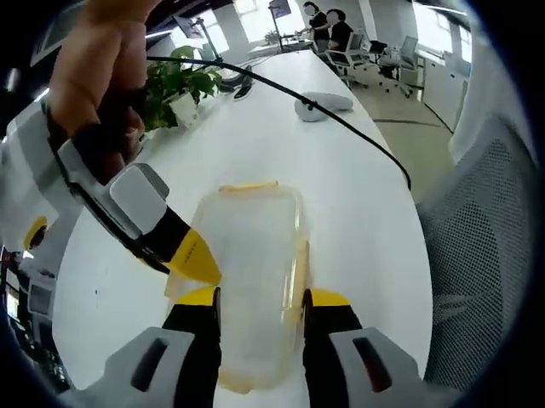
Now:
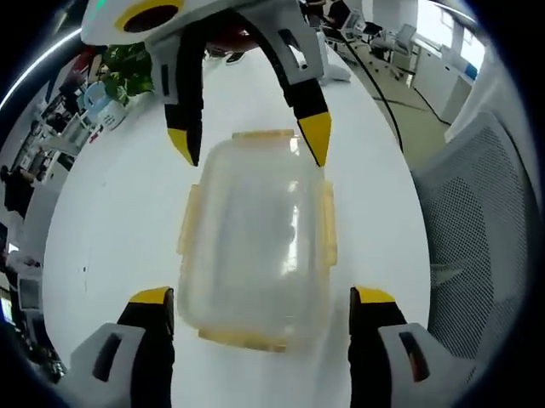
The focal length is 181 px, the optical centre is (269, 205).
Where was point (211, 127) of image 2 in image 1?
[216, 169]
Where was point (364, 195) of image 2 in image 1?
[363, 239]
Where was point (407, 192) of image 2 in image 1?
[411, 230]
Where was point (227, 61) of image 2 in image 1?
[235, 97]
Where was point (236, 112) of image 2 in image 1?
[239, 154]
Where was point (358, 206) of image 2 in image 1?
[354, 251]
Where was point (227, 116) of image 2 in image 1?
[231, 158]
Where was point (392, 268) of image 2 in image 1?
[389, 315]
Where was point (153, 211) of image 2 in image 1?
hidden
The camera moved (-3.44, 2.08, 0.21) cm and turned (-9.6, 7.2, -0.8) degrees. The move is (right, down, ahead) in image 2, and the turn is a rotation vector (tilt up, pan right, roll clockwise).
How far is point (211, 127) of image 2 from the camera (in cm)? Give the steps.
Same point in image 1: (216, 169)
Lens distortion: too large to triangulate
Estimated depth ≈ 29.9 cm
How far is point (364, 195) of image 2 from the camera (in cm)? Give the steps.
Same point in image 1: (363, 239)
Lens distortion: too large to triangulate
Estimated depth ≈ 20.3 cm
